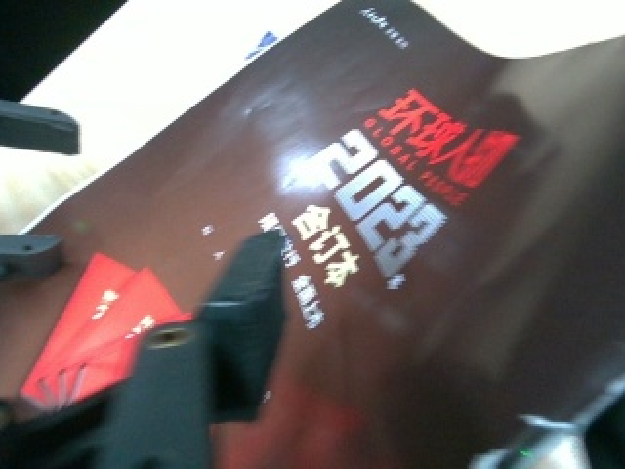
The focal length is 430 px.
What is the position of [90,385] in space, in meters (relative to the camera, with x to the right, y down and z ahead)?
(-0.084, 0.058, 0.168)

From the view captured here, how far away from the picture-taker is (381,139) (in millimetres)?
171

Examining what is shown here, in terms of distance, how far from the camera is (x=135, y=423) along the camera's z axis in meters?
0.055

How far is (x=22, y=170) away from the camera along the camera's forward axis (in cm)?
29.9

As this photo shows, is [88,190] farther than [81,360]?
Yes

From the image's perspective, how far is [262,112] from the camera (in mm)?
198

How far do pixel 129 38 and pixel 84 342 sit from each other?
24.2 cm

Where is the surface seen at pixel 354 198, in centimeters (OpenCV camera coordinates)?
(1.7, -1.4, 16.5)

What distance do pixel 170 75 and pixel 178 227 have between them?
147 millimetres

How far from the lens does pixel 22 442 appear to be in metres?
0.059

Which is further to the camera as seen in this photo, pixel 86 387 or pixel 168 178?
pixel 168 178

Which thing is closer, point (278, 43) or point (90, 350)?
point (90, 350)

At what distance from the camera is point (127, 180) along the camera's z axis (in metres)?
0.207

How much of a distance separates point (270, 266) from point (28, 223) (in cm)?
25.1

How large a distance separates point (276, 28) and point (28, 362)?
0.731ft

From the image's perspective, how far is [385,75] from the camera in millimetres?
184

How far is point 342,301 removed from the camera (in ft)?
0.478

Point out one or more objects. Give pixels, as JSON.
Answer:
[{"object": "cover", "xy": [477, 243]}]
